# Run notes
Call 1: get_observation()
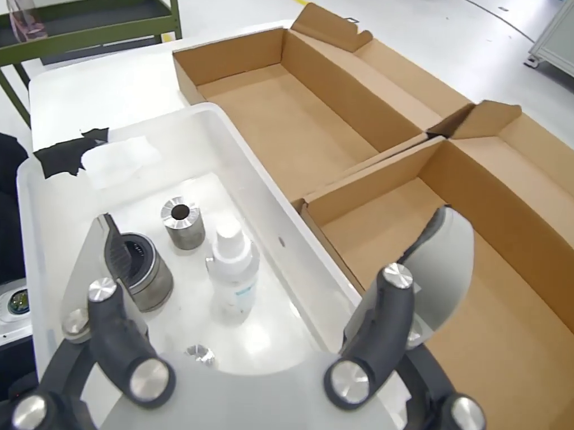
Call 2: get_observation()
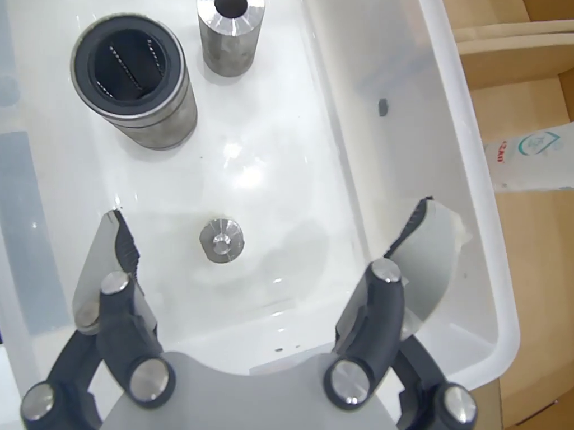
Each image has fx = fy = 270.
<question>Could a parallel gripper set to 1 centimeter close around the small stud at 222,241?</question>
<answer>No</answer>
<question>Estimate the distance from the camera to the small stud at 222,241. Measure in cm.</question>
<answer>14.3</answer>
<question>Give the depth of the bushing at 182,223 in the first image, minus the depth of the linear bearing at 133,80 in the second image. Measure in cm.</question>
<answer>9.6</answer>
